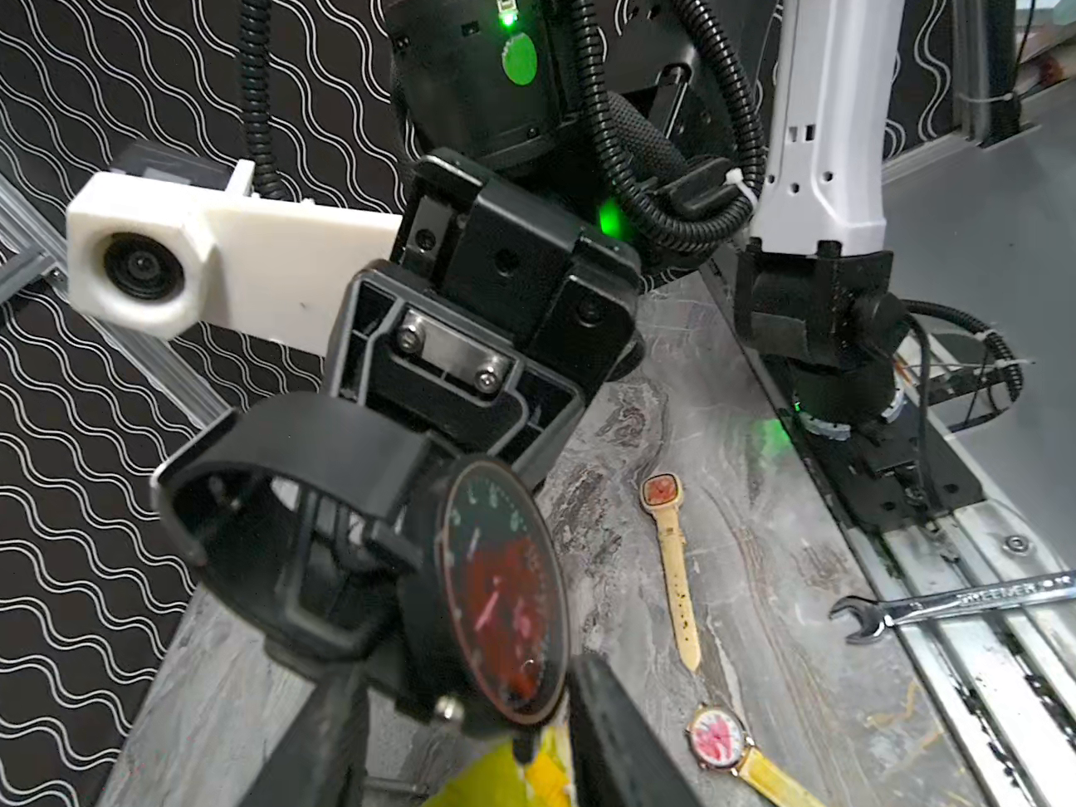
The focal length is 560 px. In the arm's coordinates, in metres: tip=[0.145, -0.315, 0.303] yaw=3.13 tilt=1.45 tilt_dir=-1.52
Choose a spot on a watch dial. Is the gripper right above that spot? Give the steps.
Watch dial: pixel (714, 731)
Where the gripper would land: below the picture
Offset right in the picture ≈ 0.000 m
Offset up in the picture ≈ 0.108 m
Picture right, in the arm's axes = (cos(yaw), sin(yaw)) = (cos(3.13), sin(3.13)) = (-1.000, 0.012)
Picture up, in the arm's axes = (-sin(yaw), cos(yaw)) = (-0.012, -1.000)
Move = offset right · picture right + offset up · picture up = 0.000 · (-1.000, 0.012) + 0.108 · (-0.012, -1.000) = (-0.001, -0.108) m
Goal = tip + move = (0.145, -0.315) + (-0.001, -0.108) = (0.144, -0.423) m
Distance to move = √((-0.001)² + (-0.108)²) = 0.108 m
Lined up (within 0.02 m)? 0.108 ≥ 0.02, so no
